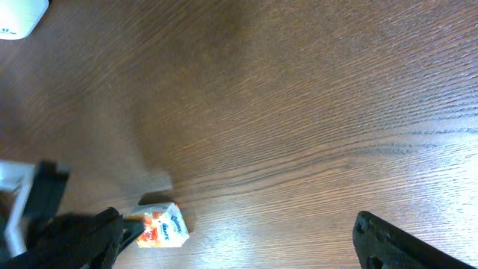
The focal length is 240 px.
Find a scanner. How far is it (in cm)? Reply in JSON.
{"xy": [18, 17], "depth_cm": 26.3}
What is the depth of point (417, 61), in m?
0.17
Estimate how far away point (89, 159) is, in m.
0.34
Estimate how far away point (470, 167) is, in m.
0.17
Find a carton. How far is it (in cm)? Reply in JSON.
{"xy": [159, 225], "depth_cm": 28.8}
